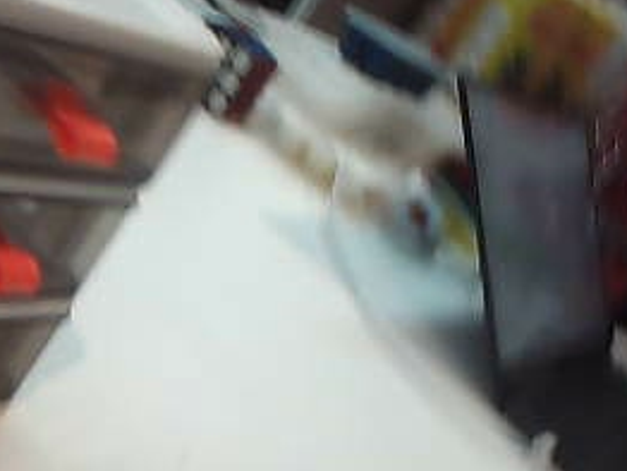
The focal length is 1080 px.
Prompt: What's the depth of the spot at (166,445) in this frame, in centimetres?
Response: The spot at (166,445) sits about 45.4 centimetres away.

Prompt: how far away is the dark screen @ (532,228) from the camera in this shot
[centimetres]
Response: 85.9 centimetres from the camera.

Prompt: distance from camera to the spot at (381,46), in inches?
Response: I'd say 37.9 inches.

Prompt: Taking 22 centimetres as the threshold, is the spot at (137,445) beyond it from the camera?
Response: yes

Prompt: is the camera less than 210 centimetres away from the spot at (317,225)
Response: yes

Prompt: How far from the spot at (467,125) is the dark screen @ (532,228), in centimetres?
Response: Around 12.5 centimetres, point to point.

